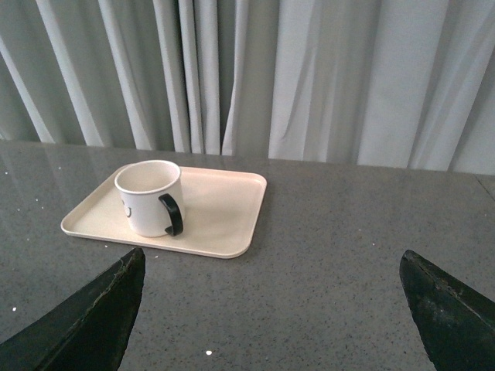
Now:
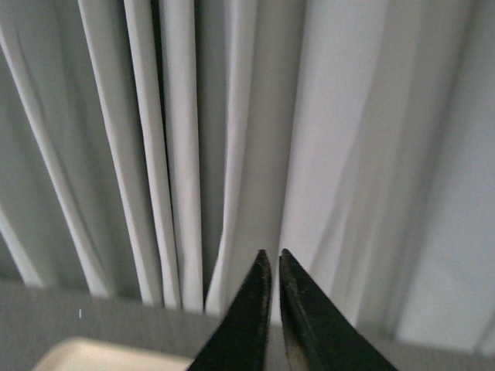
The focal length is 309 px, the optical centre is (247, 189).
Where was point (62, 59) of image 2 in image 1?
out of view
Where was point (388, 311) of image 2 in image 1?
[347, 144]
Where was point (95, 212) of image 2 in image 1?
[143, 78]
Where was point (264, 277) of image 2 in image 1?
on the gripper
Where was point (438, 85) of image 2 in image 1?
out of view
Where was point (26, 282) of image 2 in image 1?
[91, 144]
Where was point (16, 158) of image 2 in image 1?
[86, 39]
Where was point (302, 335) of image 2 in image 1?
on the gripper
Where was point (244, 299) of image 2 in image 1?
on the gripper
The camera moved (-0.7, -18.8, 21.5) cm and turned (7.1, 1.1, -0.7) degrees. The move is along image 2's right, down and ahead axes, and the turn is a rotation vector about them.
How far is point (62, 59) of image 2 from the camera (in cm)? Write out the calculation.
Match in image 1: out of view, so can't triangulate
Estimated depth ≈ 35.0 cm
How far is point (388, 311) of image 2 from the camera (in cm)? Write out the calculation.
Match in image 1: (347, 144)
Lens distortion: small
Corrected for the turn = (347, 144) rotated by (-7.1, -1.1, 0.7) degrees = (340, 184)
Shift in y = 184 − 311 = -127 px
Pixels from centre = 184 − 189 = -5 px
Depth = (focal length × move down − pixels from centre × move ahead) / shift = (309 × (-18.8) − (-5) × 21.5) / (-127) = (-5809.2 − (-107.5)) / (-127) = -5701.7 / (-127) = 44.9 cm
